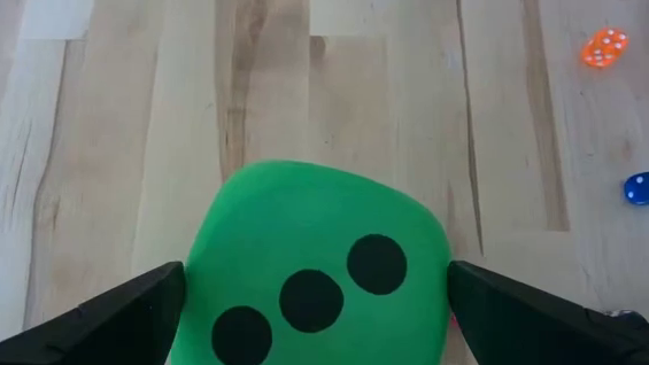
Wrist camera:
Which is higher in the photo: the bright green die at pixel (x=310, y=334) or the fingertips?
the fingertips
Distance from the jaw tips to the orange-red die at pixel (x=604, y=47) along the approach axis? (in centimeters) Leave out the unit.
11.4
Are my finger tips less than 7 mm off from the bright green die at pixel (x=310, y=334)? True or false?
false
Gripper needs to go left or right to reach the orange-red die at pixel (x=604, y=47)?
right
